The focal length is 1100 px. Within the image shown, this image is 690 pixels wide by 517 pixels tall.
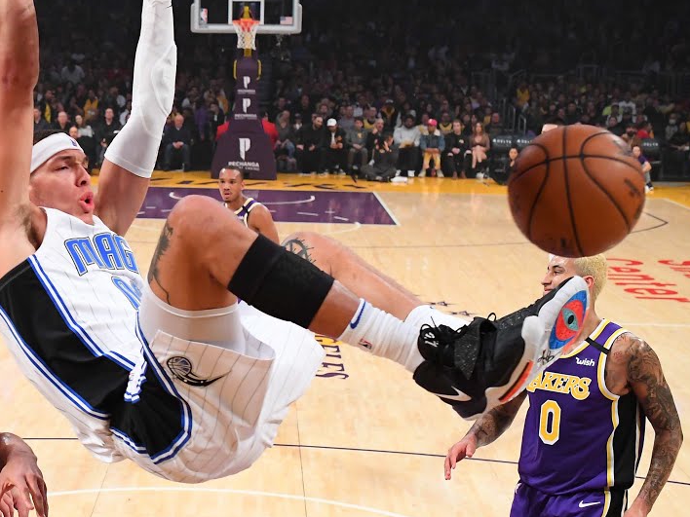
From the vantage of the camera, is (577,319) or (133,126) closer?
(577,319)

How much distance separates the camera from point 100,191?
4.39 meters

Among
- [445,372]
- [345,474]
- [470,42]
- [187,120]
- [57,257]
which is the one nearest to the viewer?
[445,372]

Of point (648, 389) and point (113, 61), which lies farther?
point (113, 61)

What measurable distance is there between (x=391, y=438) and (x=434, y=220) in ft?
28.9

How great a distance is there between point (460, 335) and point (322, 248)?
594 mm

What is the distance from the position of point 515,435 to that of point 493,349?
4648 millimetres

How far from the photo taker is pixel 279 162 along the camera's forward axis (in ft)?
70.6

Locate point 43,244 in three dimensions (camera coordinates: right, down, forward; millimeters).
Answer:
(-1018, -47, 3673)

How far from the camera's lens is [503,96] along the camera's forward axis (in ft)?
79.0

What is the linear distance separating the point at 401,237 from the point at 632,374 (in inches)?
393

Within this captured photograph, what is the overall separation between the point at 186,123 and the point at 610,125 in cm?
822

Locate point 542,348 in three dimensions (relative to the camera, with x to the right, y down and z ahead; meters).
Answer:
(0.54, 0.24, 3.05)

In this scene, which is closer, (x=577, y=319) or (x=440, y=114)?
(x=577, y=319)

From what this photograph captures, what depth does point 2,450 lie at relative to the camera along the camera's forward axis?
3.44m

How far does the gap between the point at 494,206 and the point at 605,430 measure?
13492mm

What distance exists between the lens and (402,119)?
73.2 feet

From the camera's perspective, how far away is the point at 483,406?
3161mm

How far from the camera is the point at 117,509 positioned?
6.00 metres

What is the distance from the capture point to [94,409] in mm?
3524

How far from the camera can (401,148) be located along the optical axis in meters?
21.5

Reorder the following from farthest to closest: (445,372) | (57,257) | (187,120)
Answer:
(187,120) → (57,257) → (445,372)

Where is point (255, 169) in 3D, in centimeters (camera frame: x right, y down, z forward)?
(-160, -159, 1981)
